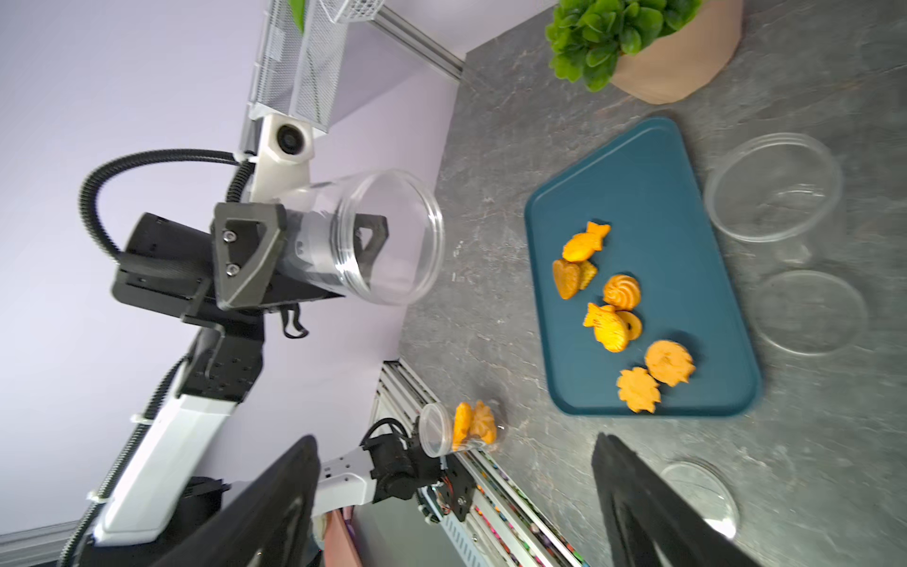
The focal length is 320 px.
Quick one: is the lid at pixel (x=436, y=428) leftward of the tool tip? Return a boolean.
true
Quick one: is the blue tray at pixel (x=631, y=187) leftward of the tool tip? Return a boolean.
false
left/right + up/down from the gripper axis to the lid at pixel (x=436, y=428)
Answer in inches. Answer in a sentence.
In the gripper's frame, pointing the fingers straight at the lid at pixel (x=436, y=428) calls for a shift of 1.2 inches left and 11.0 inches down.
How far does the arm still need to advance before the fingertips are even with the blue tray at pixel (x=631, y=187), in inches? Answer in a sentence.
The forward distance from the fingertips along the tool axis to the blue tray at pixel (x=631, y=187) is 13.0 inches.
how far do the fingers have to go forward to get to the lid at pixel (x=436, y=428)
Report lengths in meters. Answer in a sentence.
Along the gripper's pointing direction, the lid at pixel (x=436, y=428) lies ahead of the fingertips by 0.239 meters.
